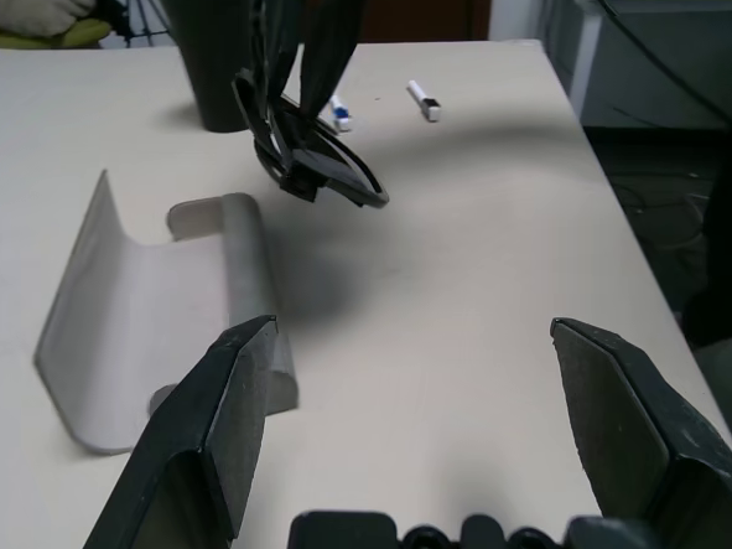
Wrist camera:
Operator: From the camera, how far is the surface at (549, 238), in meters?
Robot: 0.284 meters, roughly.
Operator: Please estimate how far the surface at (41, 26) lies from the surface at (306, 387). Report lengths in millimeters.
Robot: About 1725 millimeters apart.
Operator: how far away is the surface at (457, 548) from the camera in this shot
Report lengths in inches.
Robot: It's roughly 2.4 inches from the lens.
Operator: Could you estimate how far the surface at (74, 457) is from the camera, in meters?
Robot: 0.188 meters.
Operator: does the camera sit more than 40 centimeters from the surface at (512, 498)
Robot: No
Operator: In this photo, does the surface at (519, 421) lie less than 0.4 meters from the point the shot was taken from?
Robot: Yes
